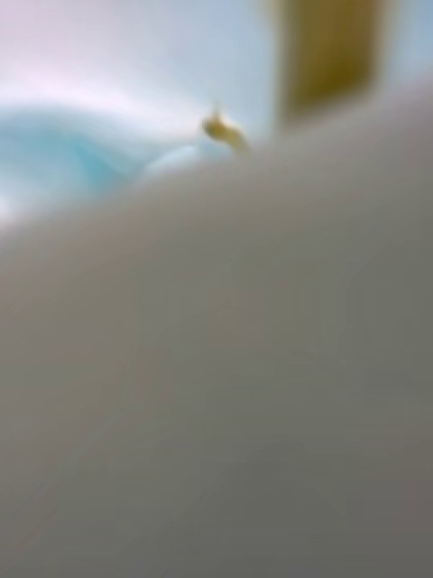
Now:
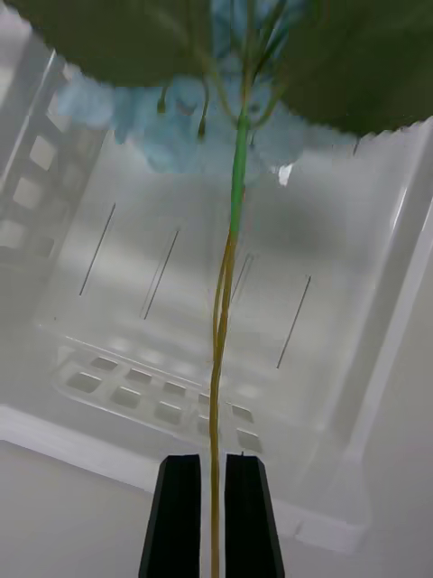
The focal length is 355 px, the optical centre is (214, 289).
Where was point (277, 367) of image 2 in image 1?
out of view
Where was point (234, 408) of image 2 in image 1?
out of view
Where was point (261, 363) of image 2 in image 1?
out of view
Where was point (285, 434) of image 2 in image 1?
out of view
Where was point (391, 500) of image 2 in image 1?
out of view
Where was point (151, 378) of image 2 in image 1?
out of view
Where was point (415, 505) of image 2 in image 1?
out of view
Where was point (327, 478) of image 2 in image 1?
out of view
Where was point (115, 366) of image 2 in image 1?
out of view
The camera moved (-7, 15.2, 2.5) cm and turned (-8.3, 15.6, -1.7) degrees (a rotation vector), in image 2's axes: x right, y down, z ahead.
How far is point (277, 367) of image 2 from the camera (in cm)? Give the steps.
Match in image 1: out of view, so can't triangulate
Depth by eye ≈ 27.2 cm
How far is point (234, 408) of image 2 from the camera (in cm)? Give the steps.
Match in image 1: out of view, so can't triangulate
Depth by eye ≈ 24.9 cm
